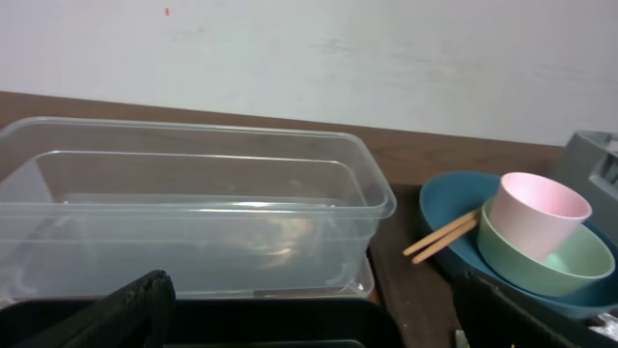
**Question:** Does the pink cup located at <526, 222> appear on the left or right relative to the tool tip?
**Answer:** right

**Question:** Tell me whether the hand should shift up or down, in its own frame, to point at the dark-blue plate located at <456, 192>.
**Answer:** Move the gripper down.

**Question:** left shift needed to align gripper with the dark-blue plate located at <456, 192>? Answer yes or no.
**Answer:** No.

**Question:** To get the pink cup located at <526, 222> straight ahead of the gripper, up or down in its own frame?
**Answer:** You'd move down.

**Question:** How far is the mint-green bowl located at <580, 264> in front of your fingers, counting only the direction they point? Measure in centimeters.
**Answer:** Around 17.6 centimeters to go.

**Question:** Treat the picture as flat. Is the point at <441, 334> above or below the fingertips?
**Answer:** The point at <441, 334> appears below the fingertips in the picture.

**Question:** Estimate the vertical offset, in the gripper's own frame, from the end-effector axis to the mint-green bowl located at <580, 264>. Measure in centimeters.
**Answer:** Shift 15.0 centimeters down.

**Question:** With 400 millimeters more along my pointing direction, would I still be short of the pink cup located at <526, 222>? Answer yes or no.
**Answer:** No.

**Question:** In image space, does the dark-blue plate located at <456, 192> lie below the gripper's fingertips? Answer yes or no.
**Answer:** No.

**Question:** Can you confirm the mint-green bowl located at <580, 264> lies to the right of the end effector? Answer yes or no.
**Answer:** Yes.

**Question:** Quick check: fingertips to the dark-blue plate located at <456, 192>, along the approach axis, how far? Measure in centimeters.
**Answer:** 28.4 centimeters in the pointing direction.

